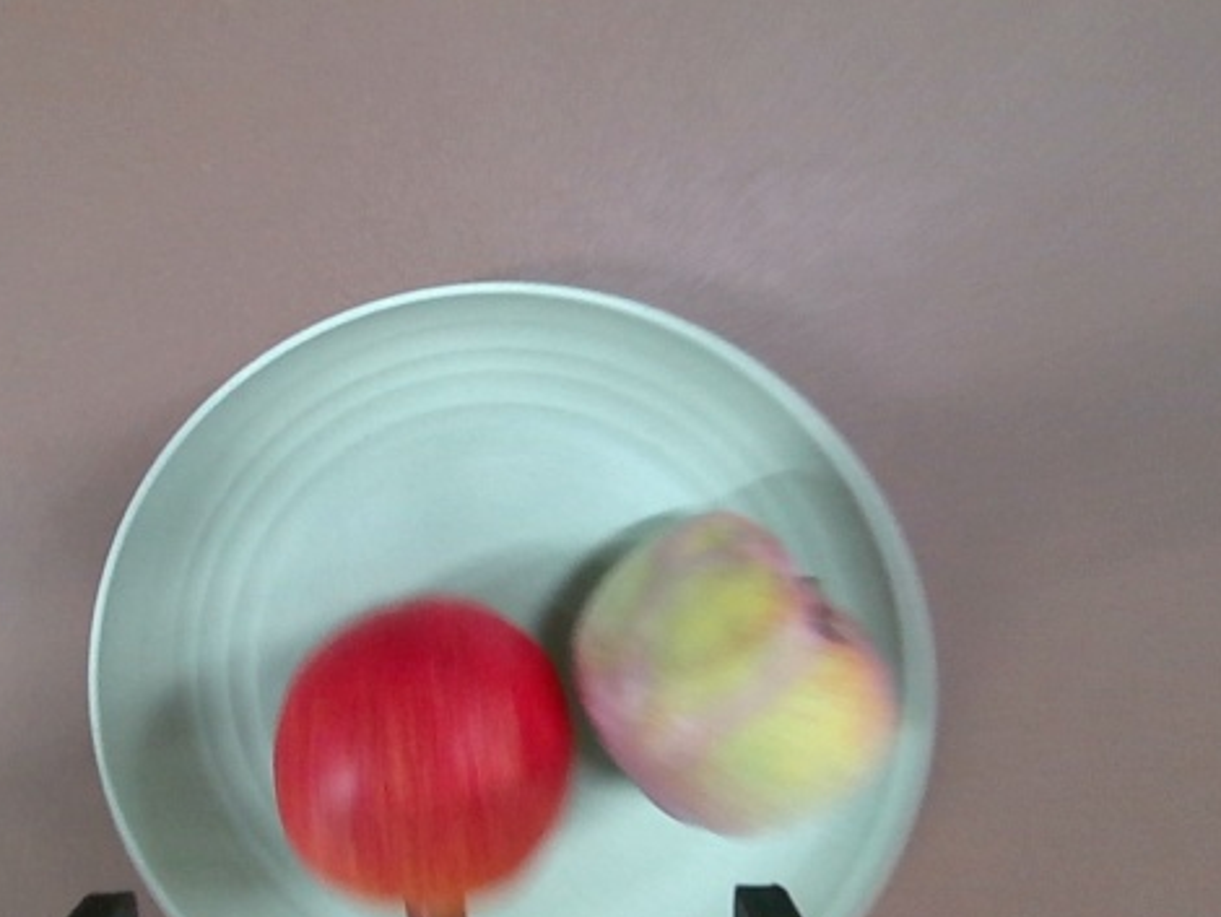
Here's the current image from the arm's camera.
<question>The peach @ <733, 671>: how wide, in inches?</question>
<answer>2.9in, roughly.</answer>
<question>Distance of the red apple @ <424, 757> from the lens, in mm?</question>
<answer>Somewhere near 225mm.</answer>
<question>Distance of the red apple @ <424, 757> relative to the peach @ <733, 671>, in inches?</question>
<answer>Somewhere around 2.8in.</answer>
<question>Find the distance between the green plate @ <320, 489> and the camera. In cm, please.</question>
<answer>The camera is 27.8cm from the green plate @ <320, 489>.</answer>
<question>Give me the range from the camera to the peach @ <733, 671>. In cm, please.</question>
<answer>It's 21.5cm away.</answer>
